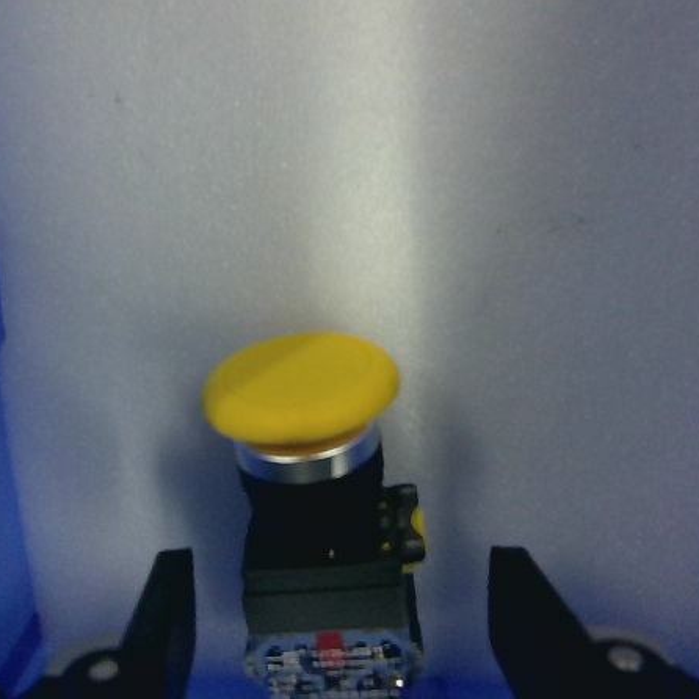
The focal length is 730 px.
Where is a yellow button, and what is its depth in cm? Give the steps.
Pixel: (303, 386)
Edges: (204, 408), (396, 370)
Size in pixels = √((396 − 204)² + (408 − 370)²) = 196 px
Real size ≈ 4.4 cm
Depth = focal length × real size / size in pixels = 730 × 4.4 / 196 = 16.4 cm
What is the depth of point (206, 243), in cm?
16.3
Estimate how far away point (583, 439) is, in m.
0.17
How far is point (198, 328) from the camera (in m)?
0.17
